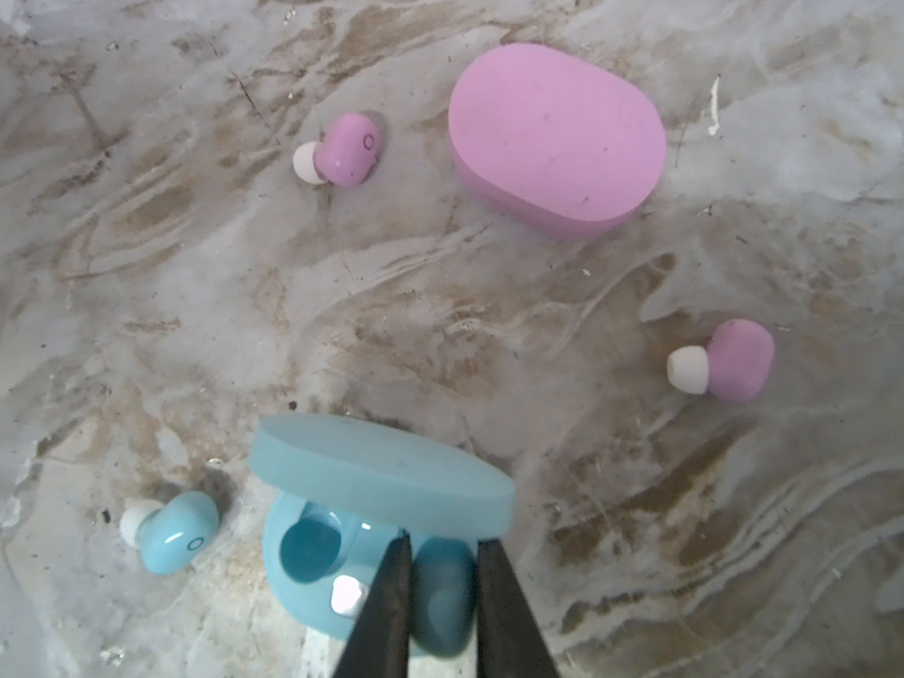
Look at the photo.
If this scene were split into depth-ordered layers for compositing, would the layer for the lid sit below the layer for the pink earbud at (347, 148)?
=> no
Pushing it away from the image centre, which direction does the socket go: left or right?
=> left
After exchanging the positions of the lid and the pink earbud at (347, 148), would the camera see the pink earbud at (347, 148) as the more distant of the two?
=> no
